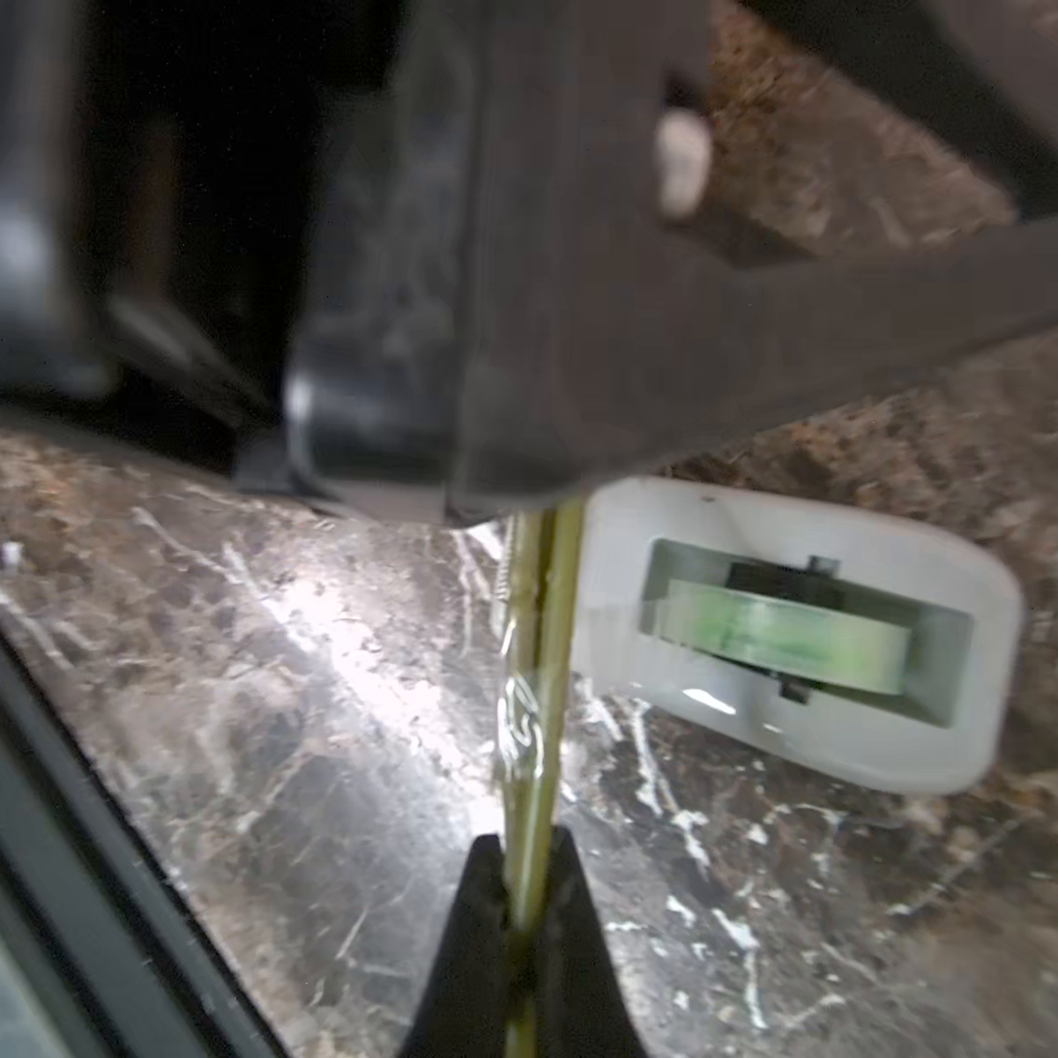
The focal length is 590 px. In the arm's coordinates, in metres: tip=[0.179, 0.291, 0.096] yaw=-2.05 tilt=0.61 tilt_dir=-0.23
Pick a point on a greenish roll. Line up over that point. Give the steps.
Greenish roll: at (820, 644)
Where the gripper would land: (571, 743)
Error right in the image ≈ 0.055 m
Error up in the image ≈ 0.032 m
Image right, in the arm's axes = (cos(yaw), sin(yaw)) = (cos(-2.05), sin(-2.05)) = (-0.461, -0.887)
Image up, in the arm's axes = (-sin(yaw), cos(yaw)) = (0.887, -0.461)
Move = error right × image right + error up × image up = 0.055 × (-0.461, -0.887) + 0.032 × (0.887, -0.461) = (0.003, -0.064) m
New position = tip + move = (0.179, 0.291) + (0.003, -0.064) = (0.182, 0.227) m
Distance to move = √(0.003² + (-0.064)²) = 0.064 m
Lined up before moving (within 0.02 m)? 0.064 ≥ 0.02, so no
